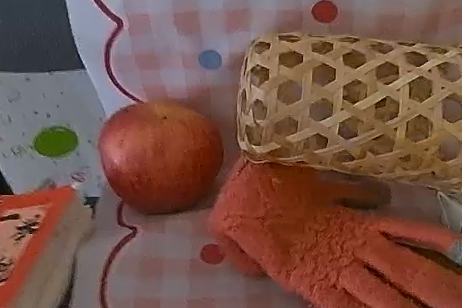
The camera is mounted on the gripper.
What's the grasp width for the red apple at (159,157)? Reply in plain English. Approximately 7.8 cm.
